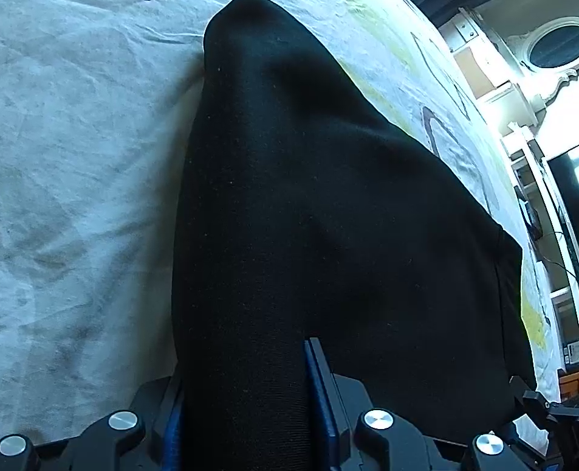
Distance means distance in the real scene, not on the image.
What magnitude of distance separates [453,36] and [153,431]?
3121 mm

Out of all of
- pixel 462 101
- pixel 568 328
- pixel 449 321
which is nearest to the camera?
pixel 449 321

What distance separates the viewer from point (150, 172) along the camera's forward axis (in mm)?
144

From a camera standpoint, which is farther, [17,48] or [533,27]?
[533,27]

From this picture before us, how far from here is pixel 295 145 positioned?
0.147m

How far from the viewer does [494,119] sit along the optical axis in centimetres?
206.5

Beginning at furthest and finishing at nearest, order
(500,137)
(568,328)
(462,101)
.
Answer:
(500,137)
(568,328)
(462,101)

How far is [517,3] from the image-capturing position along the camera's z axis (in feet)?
7.503

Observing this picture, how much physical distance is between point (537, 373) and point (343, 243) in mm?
591

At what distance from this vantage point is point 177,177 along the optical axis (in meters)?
0.153

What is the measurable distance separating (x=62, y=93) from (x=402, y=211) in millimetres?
171

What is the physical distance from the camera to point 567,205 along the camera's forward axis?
5.225 ft

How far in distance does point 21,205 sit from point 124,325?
54mm

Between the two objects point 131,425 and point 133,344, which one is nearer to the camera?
point 131,425

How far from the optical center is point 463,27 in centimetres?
232.9

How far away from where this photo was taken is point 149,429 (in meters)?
0.071

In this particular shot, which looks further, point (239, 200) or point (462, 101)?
point (462, 101)

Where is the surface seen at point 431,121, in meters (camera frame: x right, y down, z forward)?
(0.210, -0.168, 0.509)

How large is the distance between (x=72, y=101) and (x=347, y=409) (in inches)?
5.90

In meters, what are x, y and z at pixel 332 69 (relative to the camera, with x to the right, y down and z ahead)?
(0.026, -0.094, 0.198)

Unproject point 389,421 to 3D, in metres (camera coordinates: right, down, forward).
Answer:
(0.023, 0.041, 0.074)

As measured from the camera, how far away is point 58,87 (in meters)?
0.127

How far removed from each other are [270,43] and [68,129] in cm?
10.3
